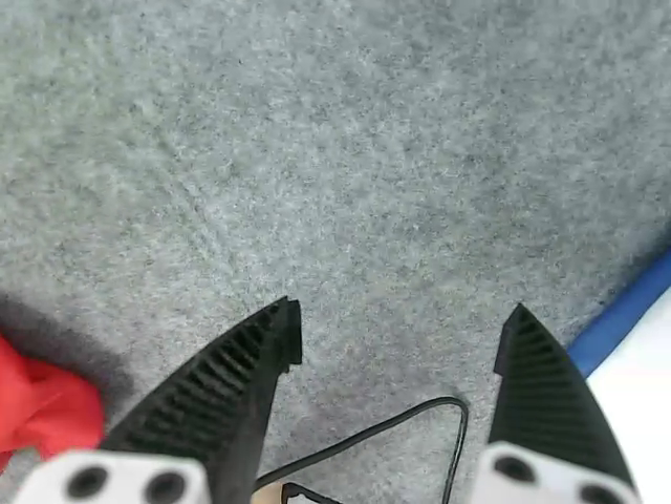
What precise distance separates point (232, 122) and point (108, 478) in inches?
5.74

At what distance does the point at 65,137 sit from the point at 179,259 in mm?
68

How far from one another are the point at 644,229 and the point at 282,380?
181mm

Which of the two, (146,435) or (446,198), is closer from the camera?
(146,435)

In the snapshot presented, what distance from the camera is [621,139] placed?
0.188 meters

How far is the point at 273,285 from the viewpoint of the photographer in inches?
8.78

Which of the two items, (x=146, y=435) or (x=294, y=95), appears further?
(x=294, y=95)

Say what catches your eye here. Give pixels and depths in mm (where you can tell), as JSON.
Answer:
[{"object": "black cable", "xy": [402, 419]}, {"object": "red shirt", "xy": [41, 404], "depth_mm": 218}]

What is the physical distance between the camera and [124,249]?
8.57 inches

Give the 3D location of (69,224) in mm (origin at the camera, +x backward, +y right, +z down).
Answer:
(-213, -116, -10)

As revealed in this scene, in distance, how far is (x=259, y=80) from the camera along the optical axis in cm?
18.4

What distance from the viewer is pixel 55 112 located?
0.192 m

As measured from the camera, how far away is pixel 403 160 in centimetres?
19.5

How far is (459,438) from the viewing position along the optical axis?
0.842 feet

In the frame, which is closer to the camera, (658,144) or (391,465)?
(658,144)

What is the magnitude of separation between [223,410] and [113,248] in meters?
0.151

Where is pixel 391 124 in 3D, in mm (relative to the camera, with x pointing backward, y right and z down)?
(-189, 25, -48)

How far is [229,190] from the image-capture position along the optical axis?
20.4cm
